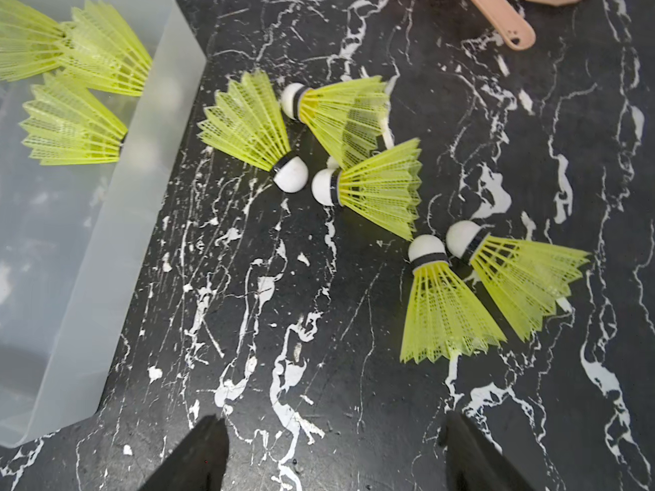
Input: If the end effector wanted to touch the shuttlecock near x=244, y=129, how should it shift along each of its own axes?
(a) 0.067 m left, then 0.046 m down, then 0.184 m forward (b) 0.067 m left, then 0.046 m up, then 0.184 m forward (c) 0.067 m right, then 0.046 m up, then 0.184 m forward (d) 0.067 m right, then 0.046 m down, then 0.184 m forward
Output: (b)
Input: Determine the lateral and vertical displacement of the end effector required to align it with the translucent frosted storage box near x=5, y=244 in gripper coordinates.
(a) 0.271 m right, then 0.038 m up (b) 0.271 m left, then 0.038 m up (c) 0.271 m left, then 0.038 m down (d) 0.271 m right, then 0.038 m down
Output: (c)
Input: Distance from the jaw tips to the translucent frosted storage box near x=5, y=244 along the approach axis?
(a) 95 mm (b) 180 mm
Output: (b)
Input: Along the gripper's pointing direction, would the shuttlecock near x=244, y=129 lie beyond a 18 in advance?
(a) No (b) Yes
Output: (a)
